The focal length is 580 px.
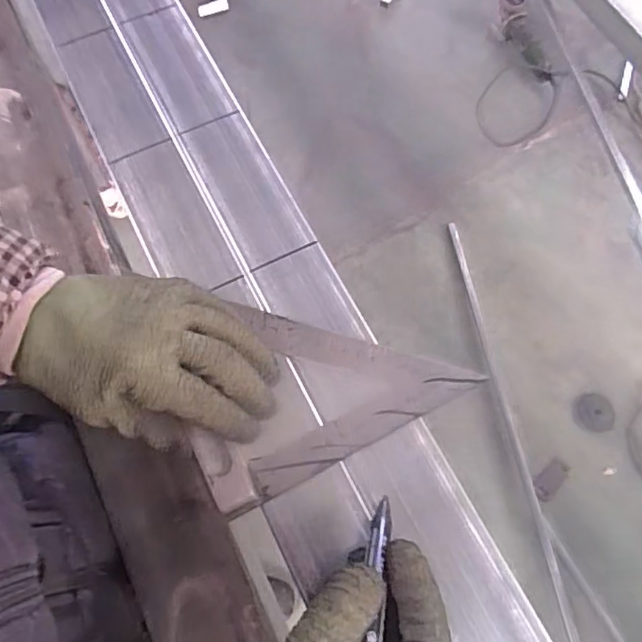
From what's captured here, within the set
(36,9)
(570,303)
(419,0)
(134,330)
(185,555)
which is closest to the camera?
(134,330)

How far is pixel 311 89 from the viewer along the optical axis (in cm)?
157.8

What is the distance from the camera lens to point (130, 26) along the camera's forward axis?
1.658 ft

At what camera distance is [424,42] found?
1612 mm

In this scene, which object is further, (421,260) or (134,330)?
(421,260)

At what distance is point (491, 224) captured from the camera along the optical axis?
1.415 meters

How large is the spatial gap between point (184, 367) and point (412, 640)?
0.186 metres

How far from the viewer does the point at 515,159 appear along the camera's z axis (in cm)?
146.0

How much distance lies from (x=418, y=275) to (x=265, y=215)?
0.999 m

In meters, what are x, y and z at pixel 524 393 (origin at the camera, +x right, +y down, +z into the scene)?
(0.451, 0.158, 1.283)

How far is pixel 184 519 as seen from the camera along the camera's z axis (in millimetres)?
435

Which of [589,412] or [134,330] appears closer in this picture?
[134,330]

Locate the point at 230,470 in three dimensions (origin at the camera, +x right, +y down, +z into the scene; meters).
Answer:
(-0.058, 0.095, 0.377)

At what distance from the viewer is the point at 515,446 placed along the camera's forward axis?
124.8cm

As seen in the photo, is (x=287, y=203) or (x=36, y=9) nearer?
(x=287, y=203)

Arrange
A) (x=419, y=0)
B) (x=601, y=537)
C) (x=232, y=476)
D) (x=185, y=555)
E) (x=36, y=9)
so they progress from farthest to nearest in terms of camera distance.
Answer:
(x=419, y=0) → (x=601, y=537) → (x=36, y=9) → (x=185, y=555) → (x=232, y=476)

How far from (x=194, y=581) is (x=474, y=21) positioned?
5.414 ft

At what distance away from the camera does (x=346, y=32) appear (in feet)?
5.360

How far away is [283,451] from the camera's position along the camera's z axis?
386mm

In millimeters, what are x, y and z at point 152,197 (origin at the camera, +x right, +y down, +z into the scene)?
(-133, -98, 451)

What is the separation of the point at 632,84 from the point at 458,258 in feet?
2.322

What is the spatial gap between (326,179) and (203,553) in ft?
3.950

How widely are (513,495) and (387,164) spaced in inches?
33.24
